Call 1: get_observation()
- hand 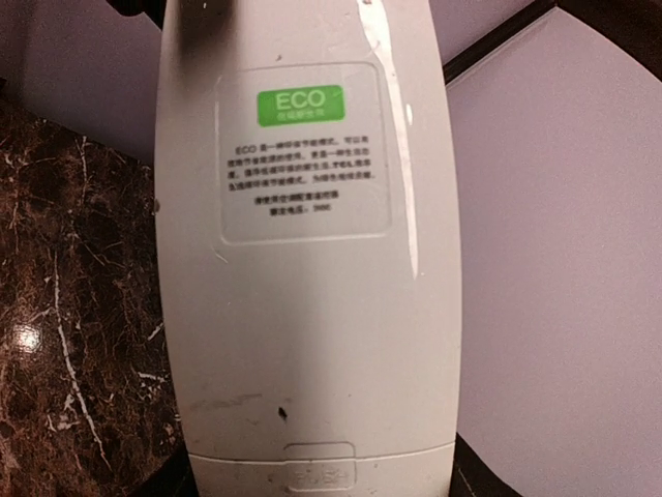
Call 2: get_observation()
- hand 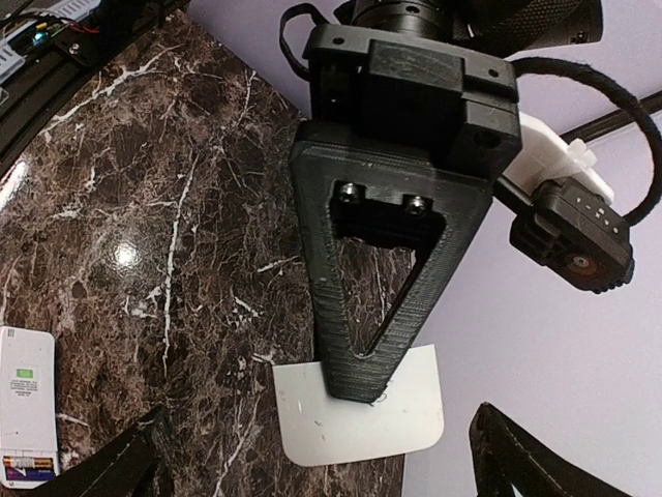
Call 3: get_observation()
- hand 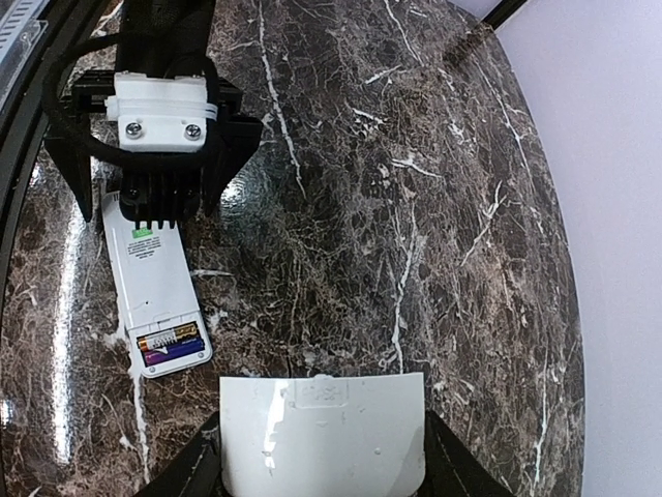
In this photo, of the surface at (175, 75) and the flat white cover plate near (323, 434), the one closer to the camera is the flat white cover plate near (323, 434).
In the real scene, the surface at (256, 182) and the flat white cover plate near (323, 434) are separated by 24.7 cm, point to point.
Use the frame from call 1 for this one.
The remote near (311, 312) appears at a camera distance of 5.8 cm.
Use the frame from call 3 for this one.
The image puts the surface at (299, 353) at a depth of 27.1 cm.
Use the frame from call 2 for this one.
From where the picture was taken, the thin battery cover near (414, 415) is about 10.2 cm away.
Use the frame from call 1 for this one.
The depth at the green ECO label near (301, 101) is 5.7 cm.
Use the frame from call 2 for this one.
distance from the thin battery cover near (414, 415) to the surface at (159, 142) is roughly 42.1 cm
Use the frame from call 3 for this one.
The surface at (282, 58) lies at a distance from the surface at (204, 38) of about 20.5 cm.
